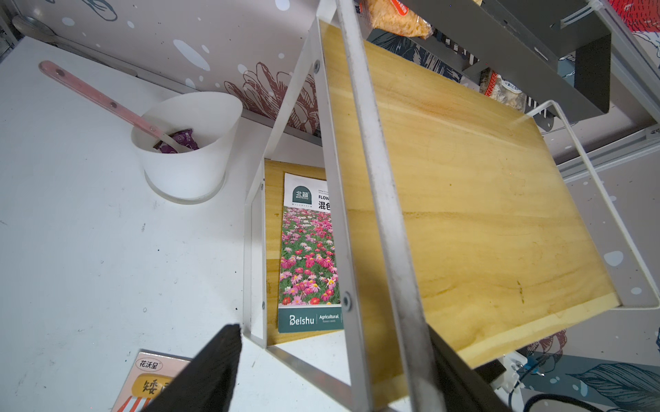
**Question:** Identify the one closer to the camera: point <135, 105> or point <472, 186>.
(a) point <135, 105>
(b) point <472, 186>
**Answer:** (b)

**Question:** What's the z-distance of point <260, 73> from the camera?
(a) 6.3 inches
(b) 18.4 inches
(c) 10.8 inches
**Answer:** (b)

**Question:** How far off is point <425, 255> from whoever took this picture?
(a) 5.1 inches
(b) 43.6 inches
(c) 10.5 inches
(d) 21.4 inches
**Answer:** (a)

